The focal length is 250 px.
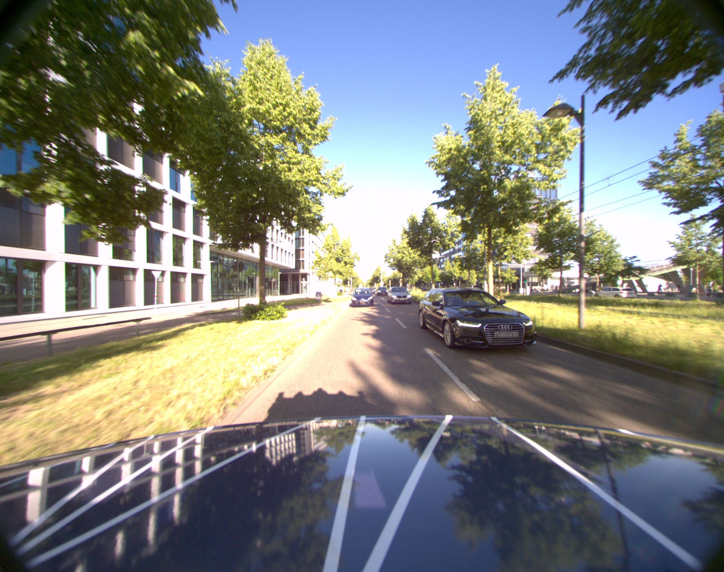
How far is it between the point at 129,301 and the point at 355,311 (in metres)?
16.9

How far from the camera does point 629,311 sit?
13.7 metres

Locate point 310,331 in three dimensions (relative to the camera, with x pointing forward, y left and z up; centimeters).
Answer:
(913, 191, -153)

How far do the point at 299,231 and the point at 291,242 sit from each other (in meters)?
46.8

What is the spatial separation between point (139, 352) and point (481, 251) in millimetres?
42049

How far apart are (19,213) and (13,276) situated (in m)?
3.19

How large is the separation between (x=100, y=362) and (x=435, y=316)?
321 inches

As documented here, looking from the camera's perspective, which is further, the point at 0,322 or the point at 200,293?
the point at 200,293

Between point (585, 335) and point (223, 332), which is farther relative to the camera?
point (223, 332)

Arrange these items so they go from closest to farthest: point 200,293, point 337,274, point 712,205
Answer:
point 712,205, point 200,293, point 337,274

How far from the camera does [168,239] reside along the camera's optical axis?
22.3 metres

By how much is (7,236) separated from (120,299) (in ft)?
21.8

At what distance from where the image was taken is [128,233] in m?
4.95

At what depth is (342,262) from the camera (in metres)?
38.8

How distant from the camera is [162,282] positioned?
22.0 meters

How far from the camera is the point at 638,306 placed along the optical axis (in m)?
14.6

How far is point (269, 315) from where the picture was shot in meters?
11.4

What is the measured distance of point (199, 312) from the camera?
65.2ft

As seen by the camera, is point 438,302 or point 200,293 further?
point 200,293

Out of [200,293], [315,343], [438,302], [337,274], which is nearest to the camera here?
[315,343]

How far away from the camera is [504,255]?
3338cm

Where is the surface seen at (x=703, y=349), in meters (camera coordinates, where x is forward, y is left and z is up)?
(4.81, -6.44, -1.14)

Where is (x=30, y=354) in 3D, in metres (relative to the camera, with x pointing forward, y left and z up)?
(7.49, 9.80, -1.91)
